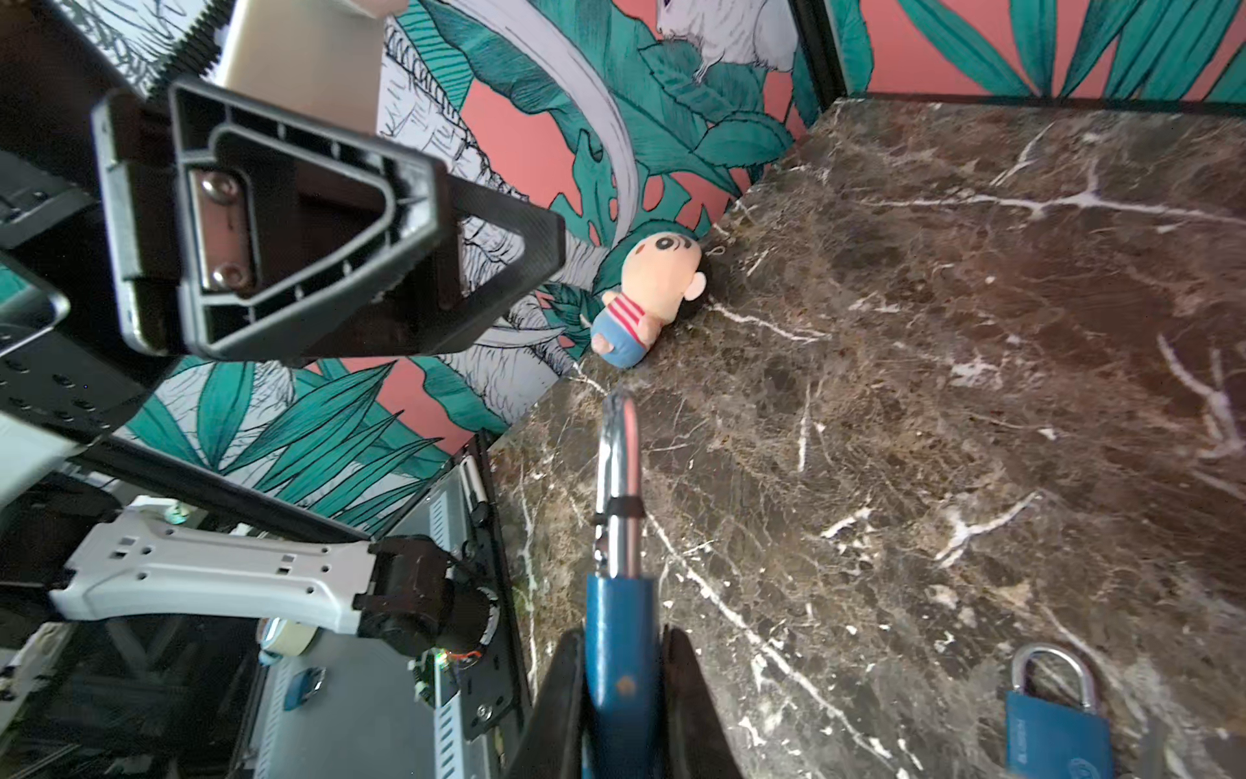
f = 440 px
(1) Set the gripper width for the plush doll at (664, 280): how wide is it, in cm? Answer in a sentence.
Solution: The estimated width of the plush doll at (664, 280) is 8.5 centimetres.
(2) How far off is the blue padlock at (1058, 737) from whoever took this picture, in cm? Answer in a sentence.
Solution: The range from the camera to the blue padlock at (1058, 737) is 21.3 centimetres.
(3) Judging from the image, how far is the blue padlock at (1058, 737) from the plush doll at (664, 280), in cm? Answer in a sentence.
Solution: The direct distance between the blue padlock at (1058, 737) and the plush doll at (664, 280) works out to 44.1 centimetres.
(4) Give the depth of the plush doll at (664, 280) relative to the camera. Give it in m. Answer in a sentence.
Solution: Relative to the camera, the plush doll at (664, 280) sits at a depth of 0.506 metres.
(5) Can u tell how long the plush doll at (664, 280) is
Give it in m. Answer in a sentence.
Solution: Physically, the plush doll at (664, 280) is about 0.170 metres in length.
